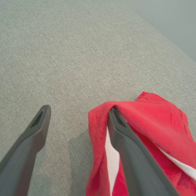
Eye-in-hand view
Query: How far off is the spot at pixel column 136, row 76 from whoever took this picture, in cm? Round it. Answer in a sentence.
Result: The spot at pixel column 136, row 76 has a depth from the camera of 28 centimeters.
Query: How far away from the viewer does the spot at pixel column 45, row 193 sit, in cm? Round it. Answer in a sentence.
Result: The spot at pixel column 45, row 193 sits 16 centimeters from the camera.
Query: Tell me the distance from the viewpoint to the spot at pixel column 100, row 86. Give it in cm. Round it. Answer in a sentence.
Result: Looking through the camera, the spot at pixel column 100, row 86 is about 24 centimeters away.
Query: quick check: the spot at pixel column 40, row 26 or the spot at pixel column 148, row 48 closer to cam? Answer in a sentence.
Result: Between the spot at pixel column 148, row 48 and the spot at pixel column 40, row 26, the nearer to the camera turns out to be the spot at pixel column 40, row 26.
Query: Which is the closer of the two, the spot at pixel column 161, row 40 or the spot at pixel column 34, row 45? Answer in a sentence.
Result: Measured from the camera, the closer of the spot at pixel column 161, row 40 and the spot at pixel column 34, row 45 is the spot at pixel column 34, row 45.
